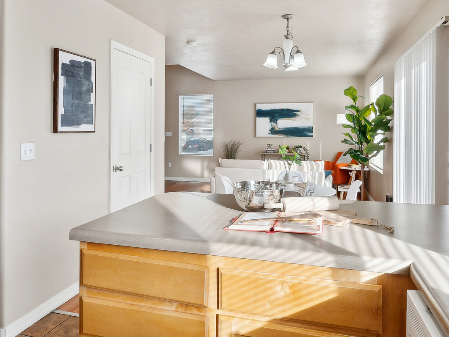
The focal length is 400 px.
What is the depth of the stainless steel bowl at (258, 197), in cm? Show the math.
Opposite edges: (233, 193), (283, 193)
Real size ≈ 21.6 cm
Apparent size = 283 - 233 = 50 px
Depth = focal length · real size / apparent size = 400 · 21.6 / 50 = 172.8 cm
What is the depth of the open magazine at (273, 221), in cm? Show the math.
Opposite edges: (232, 219), (322, 223)
Real size ≈ 34.3 cm
Apparent size = √((322 - 232)² + (223 - 219)²) = 90 px
Depth = focal length · real size / apparent size = 400 · 34.3 / 90 = 152.4 cm
